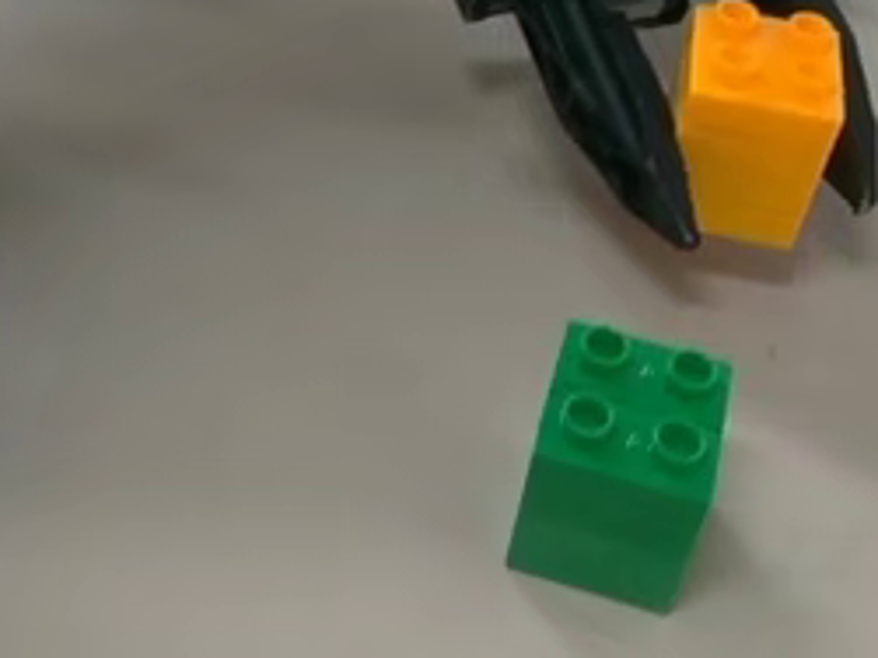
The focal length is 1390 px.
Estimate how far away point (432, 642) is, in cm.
24.3
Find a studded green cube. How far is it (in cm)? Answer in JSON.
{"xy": [624, 474], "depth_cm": 22.7}
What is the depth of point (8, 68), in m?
0.353
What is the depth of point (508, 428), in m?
0.277
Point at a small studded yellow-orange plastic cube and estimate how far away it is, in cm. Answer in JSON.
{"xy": [764, 78], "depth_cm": 28.9}
